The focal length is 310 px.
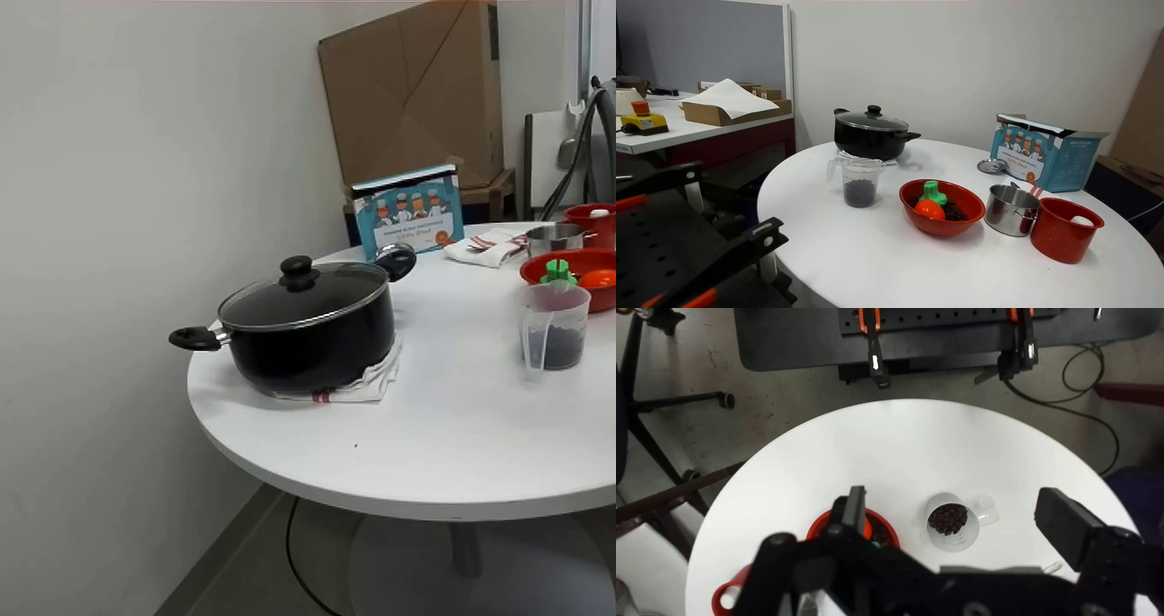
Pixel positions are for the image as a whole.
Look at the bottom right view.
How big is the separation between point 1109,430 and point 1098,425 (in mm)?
52

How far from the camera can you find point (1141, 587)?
4.54 inches

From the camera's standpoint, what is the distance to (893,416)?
1.831ft

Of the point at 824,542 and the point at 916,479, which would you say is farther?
the point at 916,479

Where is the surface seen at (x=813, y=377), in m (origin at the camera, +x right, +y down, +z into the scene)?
(-0.355, -0.391, 1.433)

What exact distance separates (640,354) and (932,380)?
4.401ft

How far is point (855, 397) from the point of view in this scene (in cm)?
144.9

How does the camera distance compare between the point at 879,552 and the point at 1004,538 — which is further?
the point at 1004,538

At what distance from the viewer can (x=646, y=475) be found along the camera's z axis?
154.8 centimetres

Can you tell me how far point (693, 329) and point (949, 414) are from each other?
1.419m

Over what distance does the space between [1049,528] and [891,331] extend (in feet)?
1.289

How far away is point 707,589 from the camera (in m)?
0.655

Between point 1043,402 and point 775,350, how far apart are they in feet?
4.093

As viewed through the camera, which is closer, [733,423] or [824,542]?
[824,542]

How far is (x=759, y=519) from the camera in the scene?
2.021 feet

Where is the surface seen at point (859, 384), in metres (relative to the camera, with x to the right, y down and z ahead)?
(-0.144, -0.359, 1.432)

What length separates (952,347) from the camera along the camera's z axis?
0.447m

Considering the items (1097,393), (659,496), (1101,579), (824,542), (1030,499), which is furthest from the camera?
(1097,393)

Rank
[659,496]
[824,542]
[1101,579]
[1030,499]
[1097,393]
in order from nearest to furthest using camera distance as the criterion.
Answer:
1. [1101,579]
2. [824,542]
3. [1030,499]
4. [659,496]
5. [1097,393]

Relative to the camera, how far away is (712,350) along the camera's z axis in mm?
1437

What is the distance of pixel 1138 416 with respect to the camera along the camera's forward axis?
1383 millimetres

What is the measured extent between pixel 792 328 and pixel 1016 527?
0.507 metres

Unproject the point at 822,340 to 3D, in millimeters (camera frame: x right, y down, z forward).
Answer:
(-104, -187, 476)
